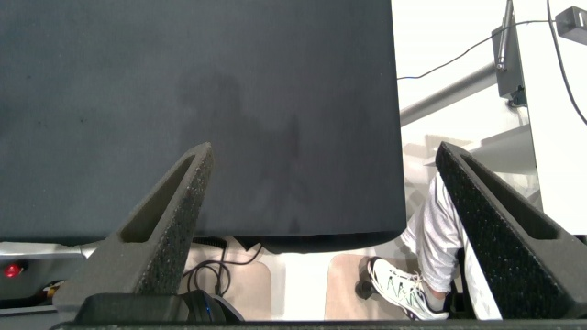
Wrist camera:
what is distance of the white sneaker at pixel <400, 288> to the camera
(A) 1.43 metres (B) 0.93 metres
B
